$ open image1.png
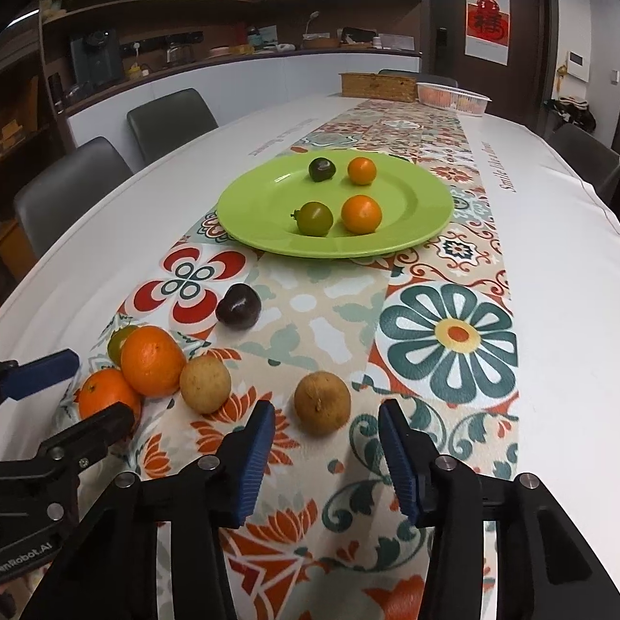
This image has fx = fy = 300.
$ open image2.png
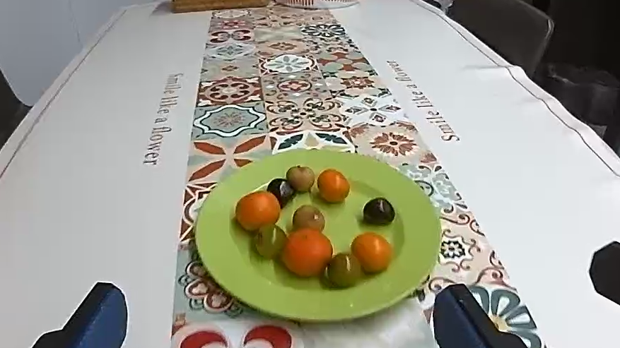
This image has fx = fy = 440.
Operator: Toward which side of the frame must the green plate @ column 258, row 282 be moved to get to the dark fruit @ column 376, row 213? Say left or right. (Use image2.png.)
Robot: Right.
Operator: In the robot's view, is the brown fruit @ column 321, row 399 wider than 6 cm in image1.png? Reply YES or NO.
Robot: NO.
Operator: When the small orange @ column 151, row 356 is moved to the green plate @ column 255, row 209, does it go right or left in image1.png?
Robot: Right.
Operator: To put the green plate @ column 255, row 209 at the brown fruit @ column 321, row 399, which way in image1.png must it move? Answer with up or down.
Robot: Down.
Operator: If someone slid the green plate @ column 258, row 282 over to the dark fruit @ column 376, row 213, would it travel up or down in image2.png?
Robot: Up.
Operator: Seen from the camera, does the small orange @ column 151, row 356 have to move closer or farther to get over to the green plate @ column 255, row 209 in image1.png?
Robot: Farther.
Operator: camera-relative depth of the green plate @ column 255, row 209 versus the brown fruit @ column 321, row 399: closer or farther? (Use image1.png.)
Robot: Farther.
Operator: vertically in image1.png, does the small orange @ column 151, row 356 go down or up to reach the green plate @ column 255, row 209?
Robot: Up.
